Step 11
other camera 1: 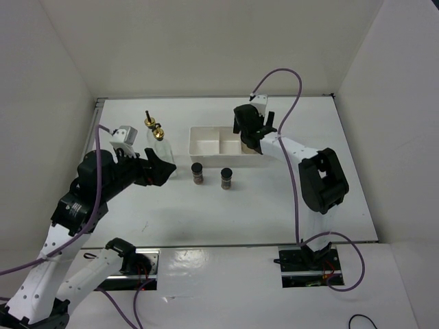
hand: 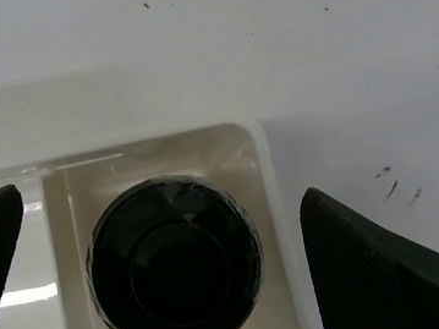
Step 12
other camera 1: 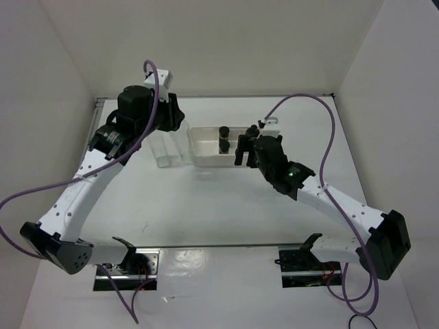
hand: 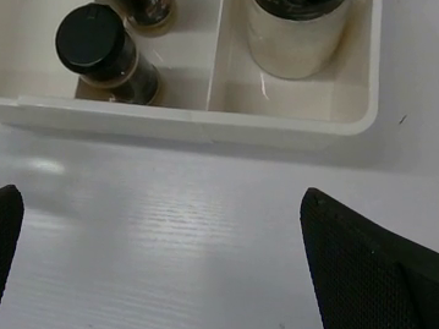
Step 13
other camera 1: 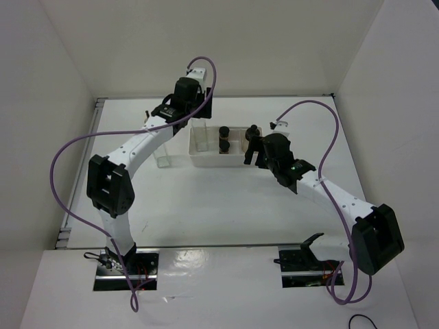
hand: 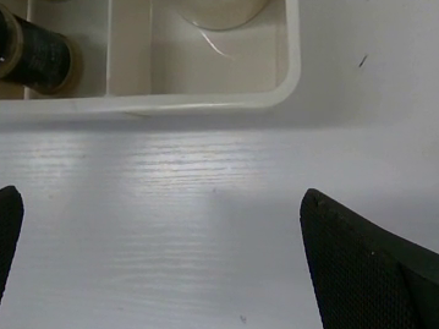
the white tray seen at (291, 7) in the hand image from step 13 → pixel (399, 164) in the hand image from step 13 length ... 12.3cm
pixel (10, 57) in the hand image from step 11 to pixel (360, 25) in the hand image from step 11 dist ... 21.1cm
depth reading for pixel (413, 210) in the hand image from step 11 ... 28.4cm
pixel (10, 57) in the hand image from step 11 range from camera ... 26.8cm
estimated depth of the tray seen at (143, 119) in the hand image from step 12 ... 27.2cm
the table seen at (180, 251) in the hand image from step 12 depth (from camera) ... 34.0cm
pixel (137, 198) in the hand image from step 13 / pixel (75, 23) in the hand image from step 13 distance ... 12.1cm
